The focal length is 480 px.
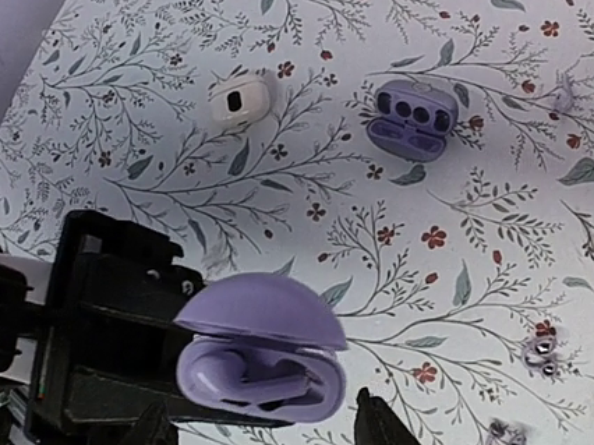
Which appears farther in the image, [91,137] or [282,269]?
[91,137]

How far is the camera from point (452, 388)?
1.000ft

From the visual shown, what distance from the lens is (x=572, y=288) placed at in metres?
0.291

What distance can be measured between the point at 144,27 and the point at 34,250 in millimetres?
282

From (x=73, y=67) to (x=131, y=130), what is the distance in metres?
0.157

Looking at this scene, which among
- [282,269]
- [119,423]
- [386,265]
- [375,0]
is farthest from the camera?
[375,0]

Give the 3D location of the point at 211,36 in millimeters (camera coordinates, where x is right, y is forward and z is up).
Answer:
(-86, 450, 187)

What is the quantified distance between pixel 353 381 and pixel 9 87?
2.080 ft

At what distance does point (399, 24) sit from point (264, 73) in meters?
0.130

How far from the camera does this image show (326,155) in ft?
1.236

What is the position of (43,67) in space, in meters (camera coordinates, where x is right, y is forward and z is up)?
(-0.335, 0.543, 0.201)

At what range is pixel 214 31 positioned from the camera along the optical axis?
1.477ft

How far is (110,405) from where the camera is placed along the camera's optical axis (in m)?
0.150

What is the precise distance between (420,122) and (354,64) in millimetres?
89

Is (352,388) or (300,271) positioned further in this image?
(300,271)

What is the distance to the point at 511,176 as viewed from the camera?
0.324m

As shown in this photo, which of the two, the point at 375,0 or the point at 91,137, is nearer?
the point at 375,0

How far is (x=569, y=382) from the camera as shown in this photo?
27.7 cm

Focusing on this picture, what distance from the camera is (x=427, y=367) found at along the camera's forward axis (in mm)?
314

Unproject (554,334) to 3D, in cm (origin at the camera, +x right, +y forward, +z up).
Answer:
(17.6, 28.9, -7.9)

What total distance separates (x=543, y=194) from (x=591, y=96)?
91 millimetres

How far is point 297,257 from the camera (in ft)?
1.200

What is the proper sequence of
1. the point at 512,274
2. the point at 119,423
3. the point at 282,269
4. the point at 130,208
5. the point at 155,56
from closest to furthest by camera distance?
the point at 119,423
the point at 512,274
the point at 282,269
the point at 130,208
the point at 155,56
